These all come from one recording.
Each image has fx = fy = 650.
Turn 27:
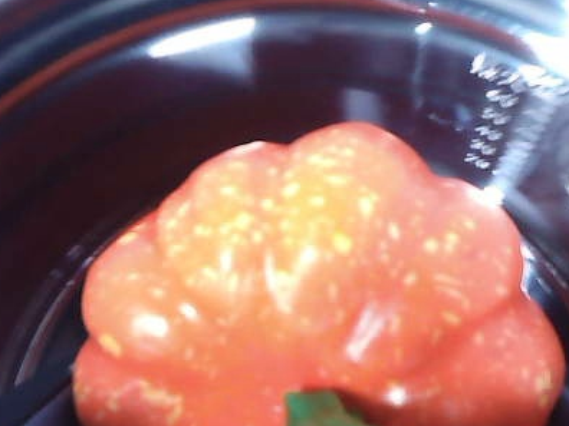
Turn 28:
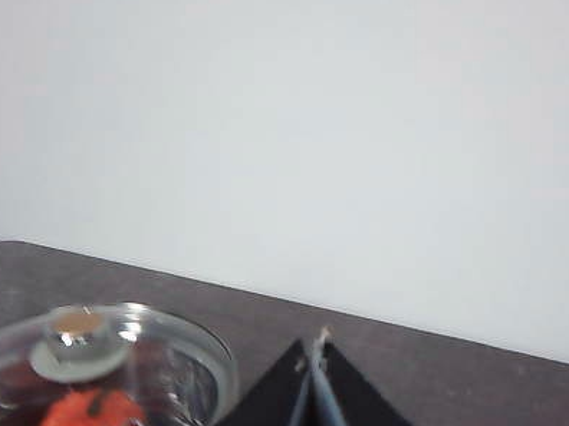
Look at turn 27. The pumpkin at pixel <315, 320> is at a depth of 0.087 meters.
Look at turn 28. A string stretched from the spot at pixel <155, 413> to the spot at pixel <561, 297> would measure 0.495 meters.
